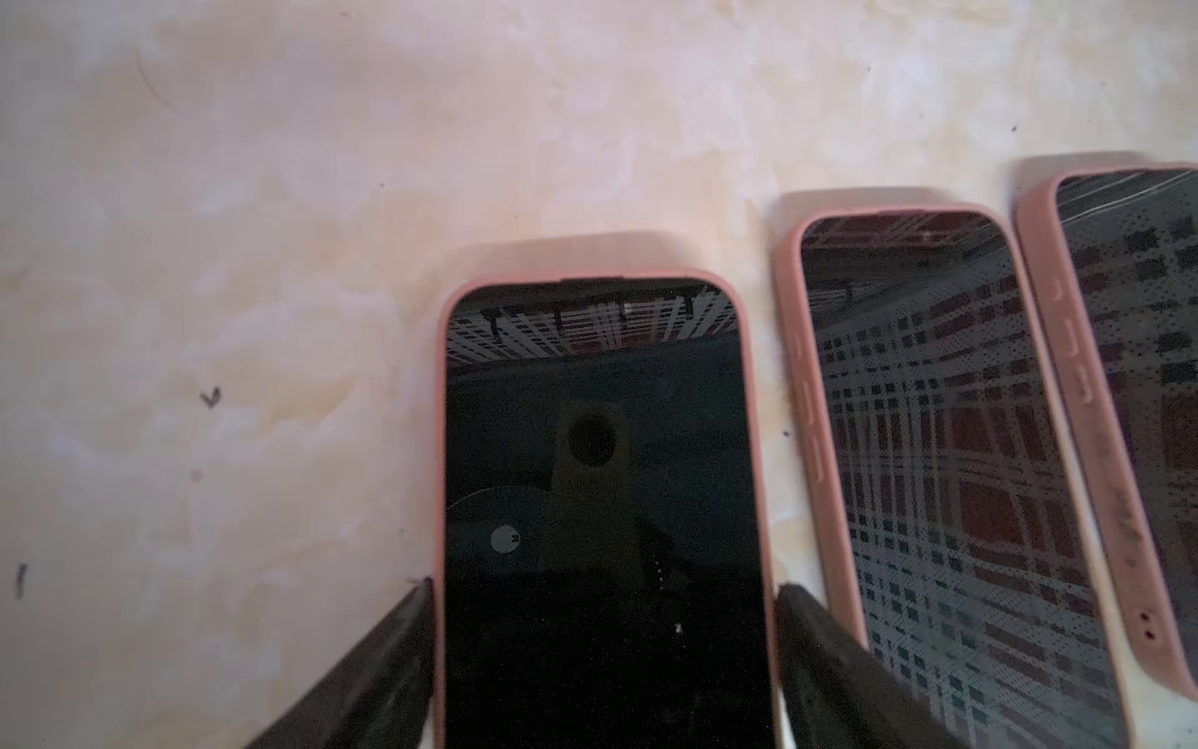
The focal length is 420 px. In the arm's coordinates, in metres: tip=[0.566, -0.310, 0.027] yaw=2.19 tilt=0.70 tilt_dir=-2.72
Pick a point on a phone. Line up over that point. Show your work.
Phone: at (603, 519)
Going straight down, the gripper lands at: (603, 611)
Gap right in the image ~ 0.001 m
Gap up in the image ~ 0.018 m
Image right, in the arm's axes = (cos(yaw), sin(yaw)) = (cos(2.19), sin(2.19)) = (-0.580, 0.814)
Image up, in the arm's axes = (-sin(yaw), cos(yaw)) = (-0.814, -0.580)
Move = gap right * image right + gap up * image up = 0.001 * (-0.580, 0.814) + 0.018 * (-0.814, -0.580) = (-0.015, -0.010) m
Goal = tip + move = (0.566, -0.310) + (-0.015, -0.010) = (0.551, -0.320) m
Length of the move = sqrt((-0.015)**2 + (-0.010)**2) = 0.018 m
Lined up already (within 0.02 m)? 0.018 < 0.02, so yes
